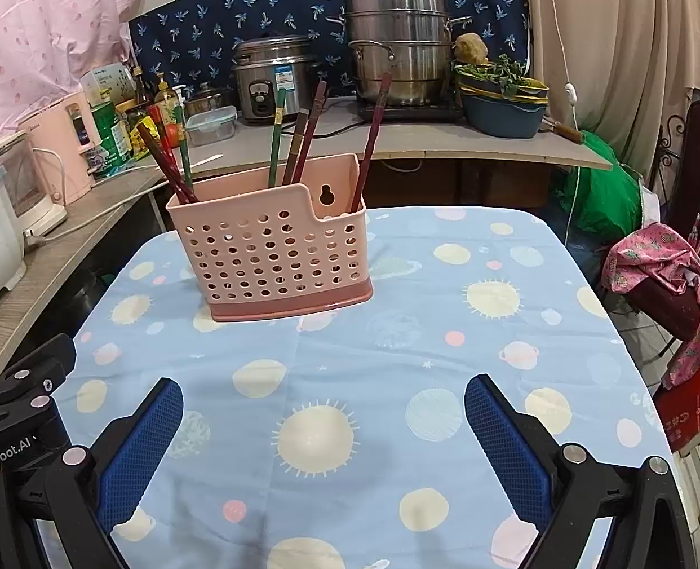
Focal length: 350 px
<question>What is the depth value of pixel 554,107 (mm)?</question>
<answer>Looks like 921 mm.</answer>
<question>Identify the one closer to the camera: pixel 368,451 or pixel 267,282.</question>
<answer>Pixel 368,451 is nearer the lens.</answer>
<question>Where along the depth axis is pixel 66,139, counting from the camera (mm)?</question>
<answer>536 mm, roughly.</answer>
<question>Camera-to-pixel 469,8 range (mm)?</question>
<answer>The camera is 848 mm from pixel 469,8.</answer>
<question>How long would a straight line from pixel 554,107 to pixel 195,198 be (mm)?</question>
<answer>approx 1159 mm</answer>
<question>Work out how far pixel 195,198 is from the camera's viewpoint. Report lengths in mm.</question>
<answer>Depth: 325 mm.</answer>
